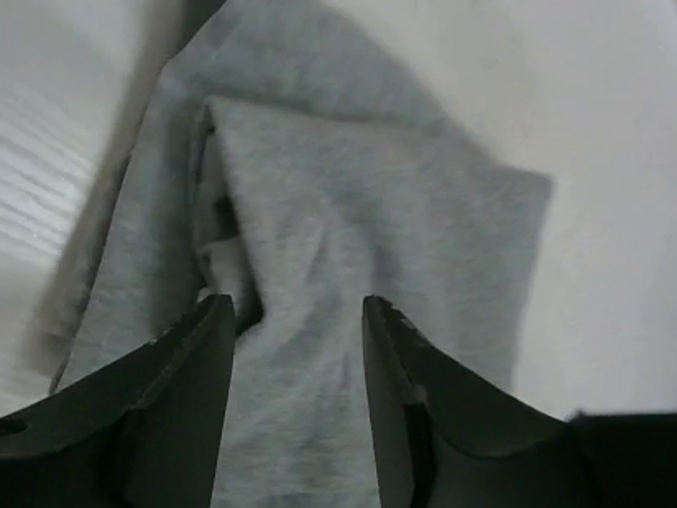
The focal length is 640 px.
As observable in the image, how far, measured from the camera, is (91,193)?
18.6 cm

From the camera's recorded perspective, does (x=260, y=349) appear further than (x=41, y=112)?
Yes

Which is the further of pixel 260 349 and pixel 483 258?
pixel 483 258

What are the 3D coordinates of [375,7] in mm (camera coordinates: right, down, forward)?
(16, -105, 271)

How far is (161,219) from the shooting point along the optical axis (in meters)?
0.19

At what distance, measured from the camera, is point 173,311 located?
7.85 inches

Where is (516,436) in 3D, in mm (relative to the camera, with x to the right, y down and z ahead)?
(19, 20, 71)

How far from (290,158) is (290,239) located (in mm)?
27

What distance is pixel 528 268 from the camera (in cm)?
31.9

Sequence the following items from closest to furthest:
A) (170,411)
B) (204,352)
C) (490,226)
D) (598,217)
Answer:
(170,411)
(204,352)
(490,226)
(598,217)

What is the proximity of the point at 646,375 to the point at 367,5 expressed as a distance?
16.45 inches

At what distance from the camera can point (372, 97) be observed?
0.24 meters

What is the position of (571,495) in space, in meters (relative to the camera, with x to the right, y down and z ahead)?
(0.013, 0.014, 0.038)

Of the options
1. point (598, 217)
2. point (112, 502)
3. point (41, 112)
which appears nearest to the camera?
point (112, 502)

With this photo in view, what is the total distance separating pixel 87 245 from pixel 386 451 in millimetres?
123

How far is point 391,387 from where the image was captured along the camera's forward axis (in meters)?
0.10

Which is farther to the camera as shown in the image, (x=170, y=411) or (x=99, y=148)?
(x=99, y=148)

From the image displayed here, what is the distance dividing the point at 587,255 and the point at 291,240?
0.950 feet

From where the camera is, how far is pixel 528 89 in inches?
14.50

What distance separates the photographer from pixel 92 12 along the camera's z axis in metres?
0.18

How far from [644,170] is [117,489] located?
0.52 metres

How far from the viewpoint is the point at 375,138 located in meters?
0.23

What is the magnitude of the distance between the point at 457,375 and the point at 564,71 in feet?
1.16
